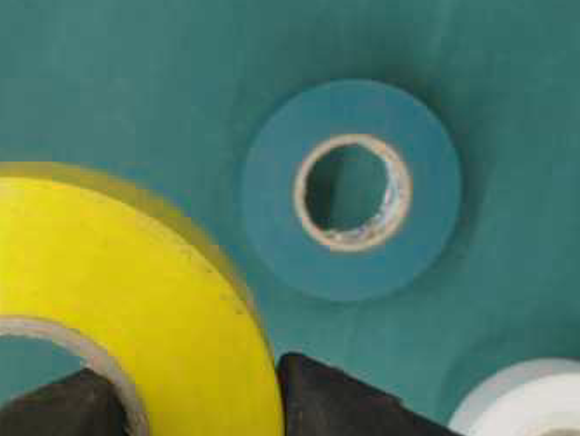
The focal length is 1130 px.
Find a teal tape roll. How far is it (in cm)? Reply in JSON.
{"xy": [360, 263], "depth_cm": 35.9}
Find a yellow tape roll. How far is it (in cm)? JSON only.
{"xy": [0, 245], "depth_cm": 13.2}
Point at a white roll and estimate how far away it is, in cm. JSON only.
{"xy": [537, 402], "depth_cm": 37.7}
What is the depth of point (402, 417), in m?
0.120
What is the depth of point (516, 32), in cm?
35.7
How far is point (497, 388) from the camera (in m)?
0.379
